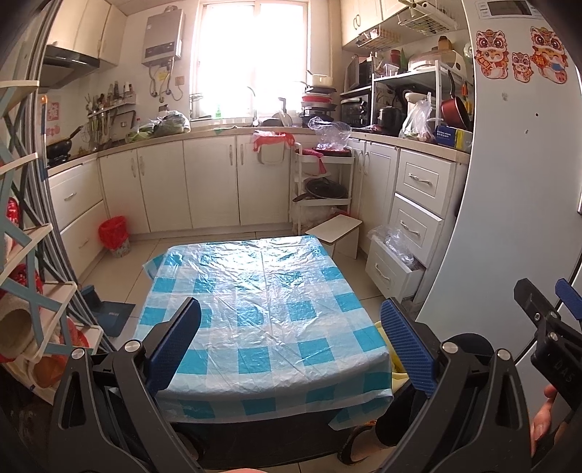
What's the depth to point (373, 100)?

Approximately 124.5 centimetres.

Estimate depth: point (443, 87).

Maybe 73.2 centimetres.

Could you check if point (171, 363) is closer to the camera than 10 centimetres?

yes

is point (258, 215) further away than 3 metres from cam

no

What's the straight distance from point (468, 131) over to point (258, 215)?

Best guess: 140.0 centimetres.

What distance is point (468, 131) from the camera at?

The depth is 60.5 centimetres.

